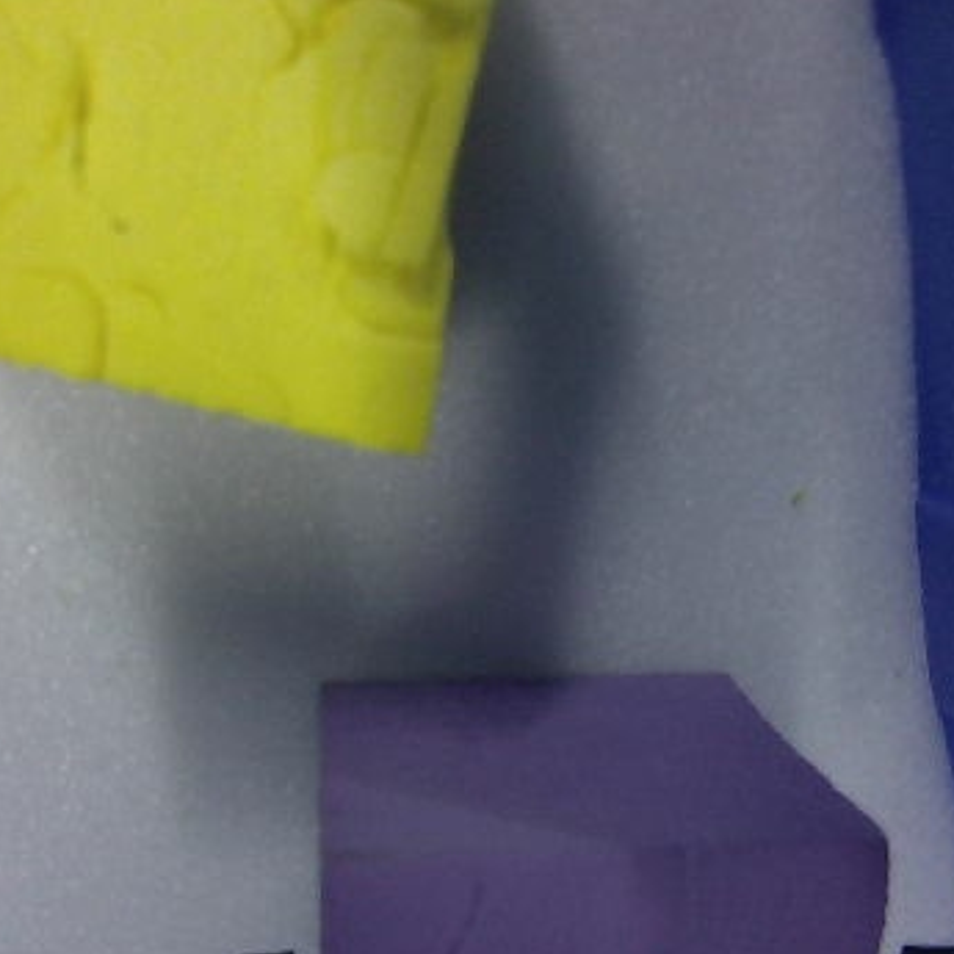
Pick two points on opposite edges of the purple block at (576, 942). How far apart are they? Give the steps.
Actual span ~ 5.7 cm
Opposite edges: (322, 942), (880, 942)
Apparent span = 880 - 322 = 558 px
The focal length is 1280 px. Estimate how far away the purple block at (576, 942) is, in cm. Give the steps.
Distance from the camera = focal length * actual span / apparent span = 1280 * 5.7 / 558 = 13.1 cm
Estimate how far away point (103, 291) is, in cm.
10.8
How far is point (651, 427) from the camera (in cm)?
17.7
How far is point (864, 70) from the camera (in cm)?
17.0
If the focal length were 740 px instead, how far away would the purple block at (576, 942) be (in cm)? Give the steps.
Distance from the camera = focal length * actual span / apparent span = 740 * 5.7 / 558 = 7.6 cm
